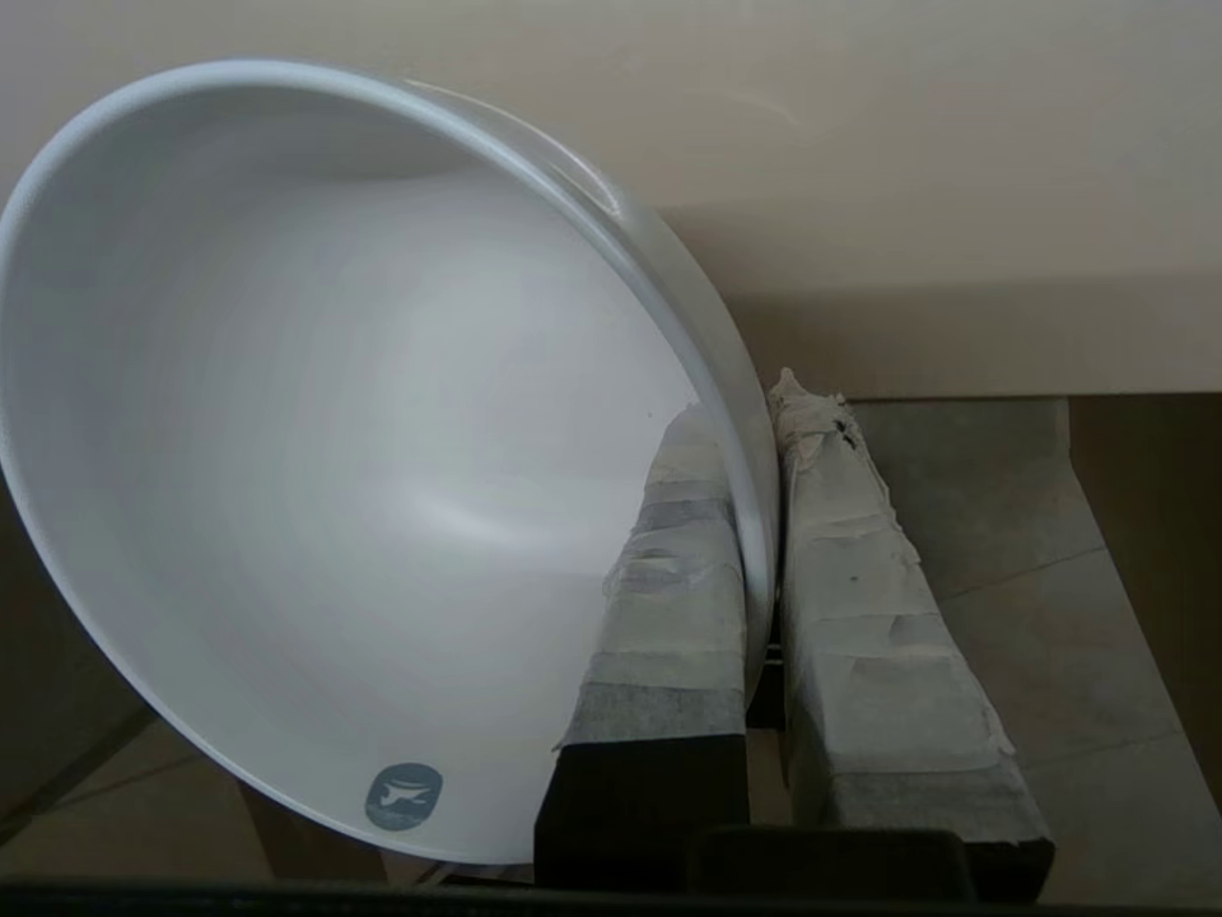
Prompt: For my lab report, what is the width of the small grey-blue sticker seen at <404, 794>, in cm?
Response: From the image, the width of the small grey-blue sticker seen at <404, 794> is estimated at 1.3 centimeters.

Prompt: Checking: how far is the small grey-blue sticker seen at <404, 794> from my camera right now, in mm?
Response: The estimated depth of the small grey-blue sticker seen at <404, 794> from the camera is 151 millimeters.

